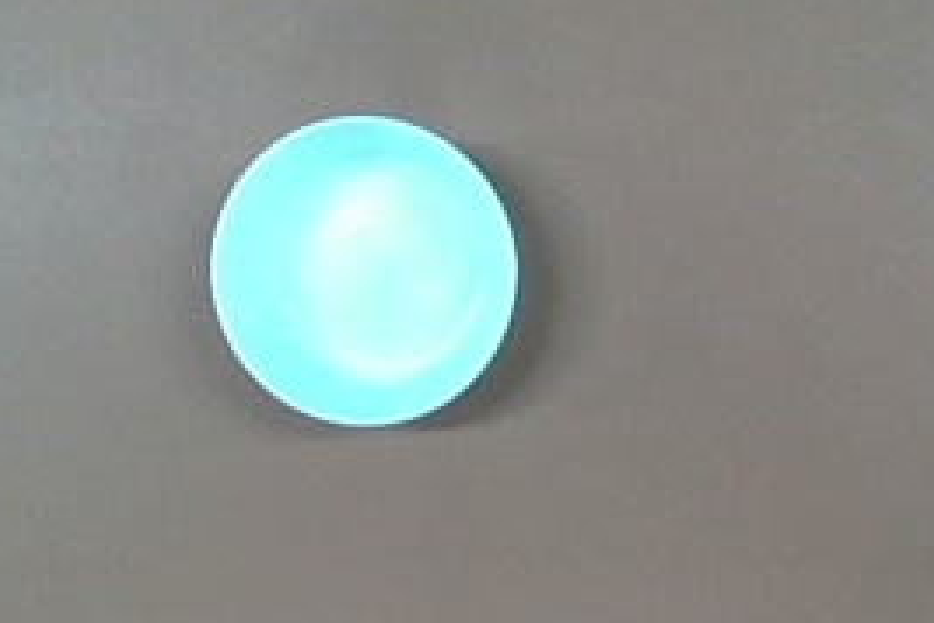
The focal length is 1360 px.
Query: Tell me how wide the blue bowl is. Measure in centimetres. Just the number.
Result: 12.2
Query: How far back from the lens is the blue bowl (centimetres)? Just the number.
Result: 56.6
